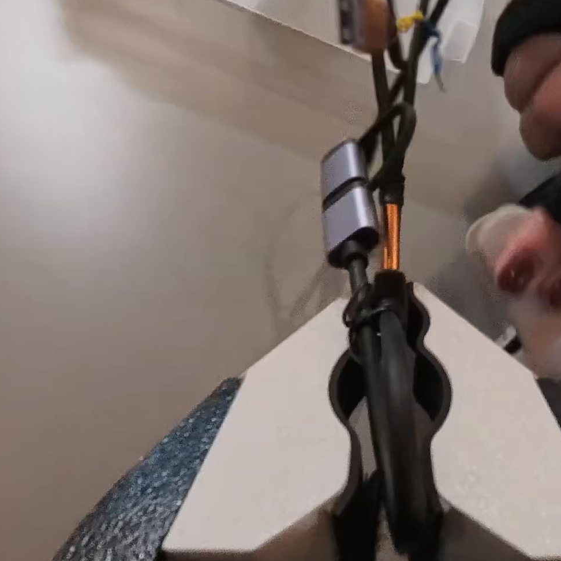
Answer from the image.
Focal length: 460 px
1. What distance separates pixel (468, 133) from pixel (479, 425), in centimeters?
28.7 centimeters
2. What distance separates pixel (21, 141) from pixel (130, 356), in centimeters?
12.1 centimeters
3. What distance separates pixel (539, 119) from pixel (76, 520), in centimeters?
19.7 centimeters
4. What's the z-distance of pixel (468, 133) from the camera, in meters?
0.313 meters
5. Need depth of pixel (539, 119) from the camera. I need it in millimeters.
150 millimeters
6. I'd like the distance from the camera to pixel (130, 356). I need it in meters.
0.187 meters
